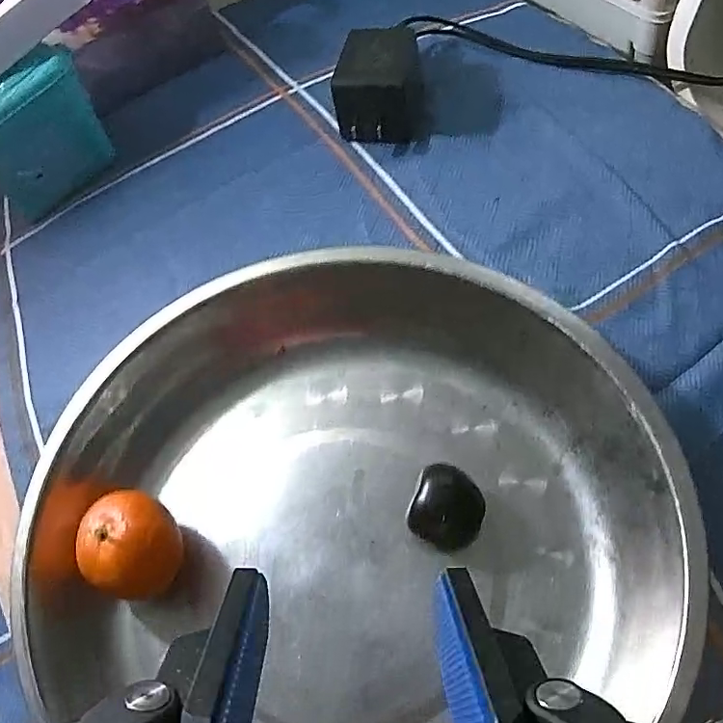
Looking at this photo, which side of the small dark fruit seen at (446, 509) holds the orange seen at (125, 539), left or right? Left.
Project the centers of the orange seen at (125, 539) and the small dark fruit seen at (446, 509) onto the image's horizontal axis. Which end of the resulting interval, right or left, comes from the small dark fruit seen at (446, 509)? Right.
